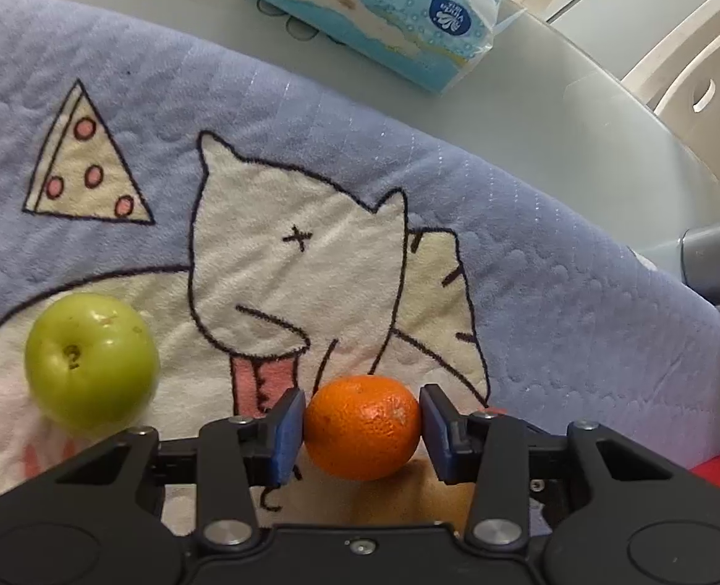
The point at (610,563) to the mandarin at (363,427), how far? Answer in a sentence.
Between the point at (610,563) and the mandarin at (363,427), the distance is 9.0 cm.

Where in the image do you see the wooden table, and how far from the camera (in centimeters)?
No wooden table in view, so I can't say.

Is the point at (342,75) or is the point at (607,5) the farther one from the camera? Answer in a sentence.
Depth comparison of the point at (342,75) and the point at (607,5): the farther is the point at (607,5).

Say the depth of the point at (181,39). Answer in a sentence.
In this image, the depth of the point at (181,39) is roughly 16.4 cm.

Find the cat drawing and give the pixel.
(297,250)

